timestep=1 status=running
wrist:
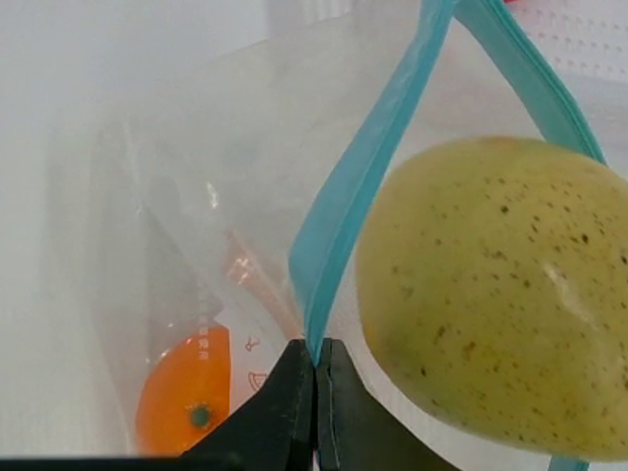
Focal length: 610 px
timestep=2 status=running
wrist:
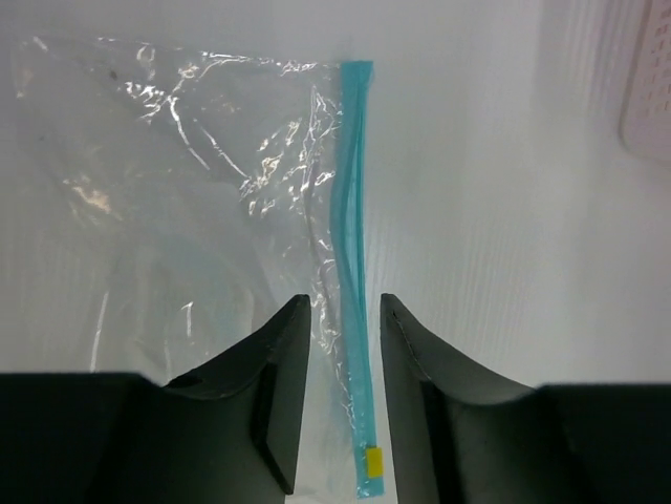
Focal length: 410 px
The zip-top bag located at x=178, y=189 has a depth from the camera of 19.3 cm.
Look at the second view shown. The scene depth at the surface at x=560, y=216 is 27.2 cm.
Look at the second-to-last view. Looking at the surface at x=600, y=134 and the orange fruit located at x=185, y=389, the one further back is the surface at x=600, y=134.
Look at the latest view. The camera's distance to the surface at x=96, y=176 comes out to 18.2 cm.
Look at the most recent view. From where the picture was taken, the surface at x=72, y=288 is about 18.4 cm away.
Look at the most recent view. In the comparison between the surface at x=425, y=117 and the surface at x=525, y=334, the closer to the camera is the surface at x=425, y=117.
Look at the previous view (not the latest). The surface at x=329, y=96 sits 32.9 cm from the camera.
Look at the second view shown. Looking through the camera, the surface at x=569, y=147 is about 26.7 cm away.
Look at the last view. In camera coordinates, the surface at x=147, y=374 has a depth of 19.9 cm.
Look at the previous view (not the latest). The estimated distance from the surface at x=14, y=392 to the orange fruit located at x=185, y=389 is 7.1 cm.
